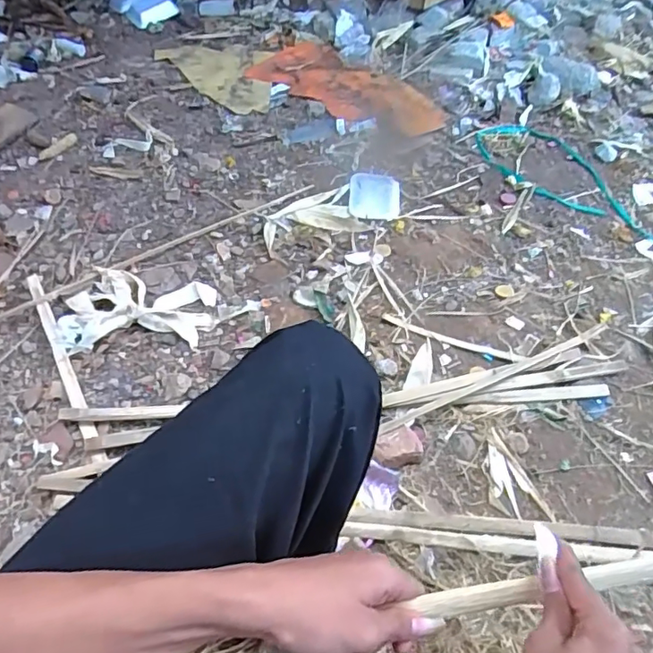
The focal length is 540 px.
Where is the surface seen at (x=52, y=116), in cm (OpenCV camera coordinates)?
(-78.7, -60.2, 153.9)

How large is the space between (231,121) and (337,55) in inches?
17.76

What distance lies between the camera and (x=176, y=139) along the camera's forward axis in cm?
150.6

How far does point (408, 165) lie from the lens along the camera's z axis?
139.5 centimetres

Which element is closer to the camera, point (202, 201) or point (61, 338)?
point (61, 338)

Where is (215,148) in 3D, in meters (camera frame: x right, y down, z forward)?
(-0.307, -0.490, 1.479)

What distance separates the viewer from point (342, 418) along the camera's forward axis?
0.374 meters

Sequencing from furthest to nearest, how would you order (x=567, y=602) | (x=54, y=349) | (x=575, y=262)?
(x=575, y=262), (x=54, y=349), (x=567, y=602)

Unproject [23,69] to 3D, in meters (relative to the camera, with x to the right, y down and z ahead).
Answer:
(-0.970, -0.824, 1.717)

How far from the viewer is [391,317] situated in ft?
3.624

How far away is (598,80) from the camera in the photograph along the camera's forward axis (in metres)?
1.557

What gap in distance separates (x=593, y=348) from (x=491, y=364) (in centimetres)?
19.4

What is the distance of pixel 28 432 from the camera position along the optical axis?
3.136 ft

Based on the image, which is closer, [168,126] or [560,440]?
[560,440]

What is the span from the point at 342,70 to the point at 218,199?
0.660 meters

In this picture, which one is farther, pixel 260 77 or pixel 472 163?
pixel 260 77

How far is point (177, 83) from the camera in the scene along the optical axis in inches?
65.34

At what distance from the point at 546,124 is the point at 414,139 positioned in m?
0.380

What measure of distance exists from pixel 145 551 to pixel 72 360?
0.797 metres

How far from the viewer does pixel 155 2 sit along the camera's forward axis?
6.208 ft

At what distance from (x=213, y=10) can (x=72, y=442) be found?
5.597 ft

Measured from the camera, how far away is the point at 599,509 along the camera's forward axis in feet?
2.811

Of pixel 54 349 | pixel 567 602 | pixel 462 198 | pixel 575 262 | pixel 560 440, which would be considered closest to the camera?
pixel 567 602
